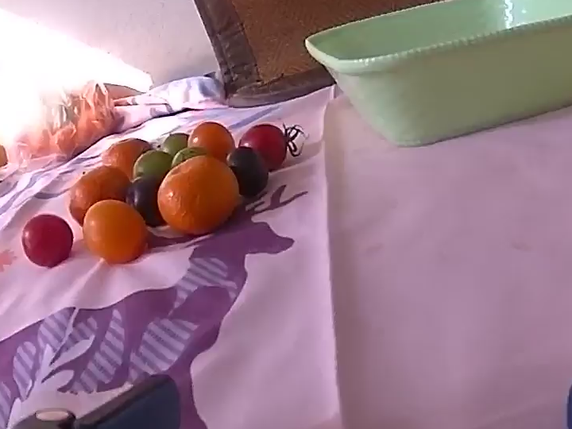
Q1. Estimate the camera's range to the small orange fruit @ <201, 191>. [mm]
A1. 268 millimetres.

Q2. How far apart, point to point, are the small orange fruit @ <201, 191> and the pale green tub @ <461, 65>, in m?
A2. I'd say 0.137 metres.

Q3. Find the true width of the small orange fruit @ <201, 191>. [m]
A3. My estimate is 0.040 metres.

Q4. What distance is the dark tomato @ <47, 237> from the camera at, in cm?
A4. The dark tomato @ <47, 237> sits about 28.6 centimetres away.

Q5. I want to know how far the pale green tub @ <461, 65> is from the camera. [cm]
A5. The camera is 27.5 centimetres from the pale green tub @ <461, 65>.

